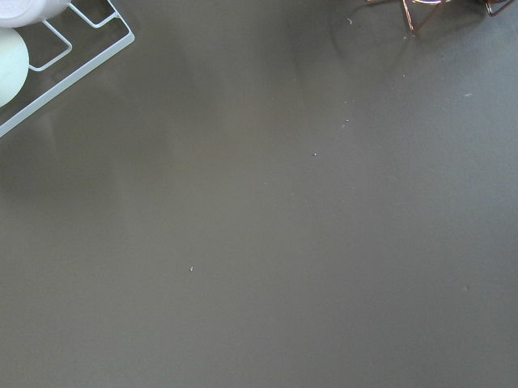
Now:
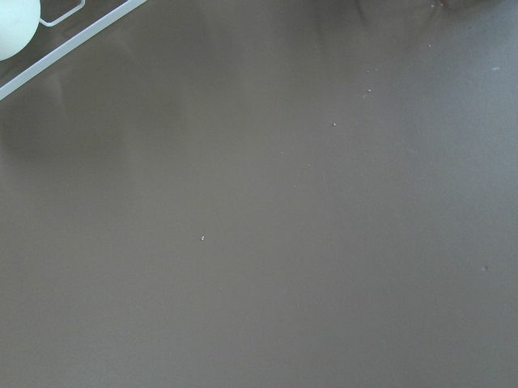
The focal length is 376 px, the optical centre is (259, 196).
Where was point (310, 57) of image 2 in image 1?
[289, 91]
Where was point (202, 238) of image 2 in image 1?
[191, 268]
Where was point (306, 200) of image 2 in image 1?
[290, 228]
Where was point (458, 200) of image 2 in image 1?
[437, 223]
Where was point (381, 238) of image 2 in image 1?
[364, 262]
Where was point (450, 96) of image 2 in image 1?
[425, 123]
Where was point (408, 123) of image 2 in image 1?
[386, 150]
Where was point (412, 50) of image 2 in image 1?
[387, 80]
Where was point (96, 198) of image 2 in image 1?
[88, 233]
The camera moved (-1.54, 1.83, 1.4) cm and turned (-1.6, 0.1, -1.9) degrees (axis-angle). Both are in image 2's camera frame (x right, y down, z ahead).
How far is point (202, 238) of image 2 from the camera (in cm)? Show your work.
In image 1: (191, 268)
Lens distortion: small
With the camera's turn undone = (191, 268) rotated by (1.6, -0.1, 1.9) degrees = (188, 255)
Shift in y = 255 - 238 = 17 px
Pixels from centre = 255 - 196 = 59 px
Depth = (focal length × move down - pixels from centre × move ahead) / shift = (376 × 1.83 - 59 × 1.4) / 17 = (688.08 - 82.6) / 17 = 605.48 / 17 = 35.6 cm
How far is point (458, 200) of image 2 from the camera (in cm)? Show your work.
In image 1: (437, 223)
Lens distortion: small
With the camera's turn undone = (437, 223) rotated by (1.6, -0.1, 1.9) degrees = (435, 218)
Shift in x = 435 - 458 = -23 px
Pixels from centre = 435 - 259 = 176 px
Depth = (focal length × move right - pixels from centre × move ahead) / shift = (376 × (-1.54) - 176 × 1.4) / (-23) = (-579.04 - 246.4) / (-23) = -825.44 / (-23) = 35.9 cm
